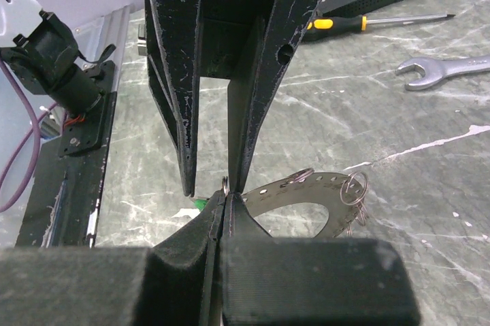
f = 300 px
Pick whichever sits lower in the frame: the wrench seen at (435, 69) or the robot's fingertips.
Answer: the robot's fingertips
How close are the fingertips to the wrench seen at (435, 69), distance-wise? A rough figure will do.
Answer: 29 cm
